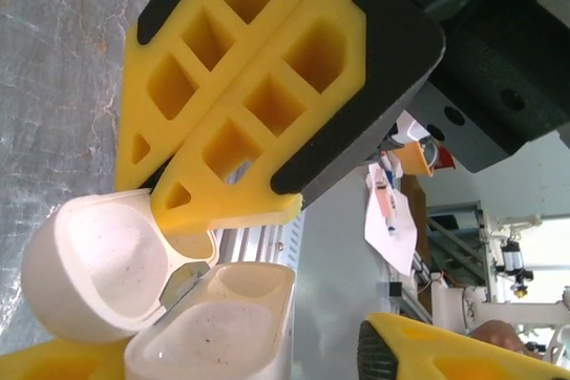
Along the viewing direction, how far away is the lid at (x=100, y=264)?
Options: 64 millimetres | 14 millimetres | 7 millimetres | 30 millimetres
64 millimetres
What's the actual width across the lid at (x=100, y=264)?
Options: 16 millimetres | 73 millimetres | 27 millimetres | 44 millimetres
27 millimetres
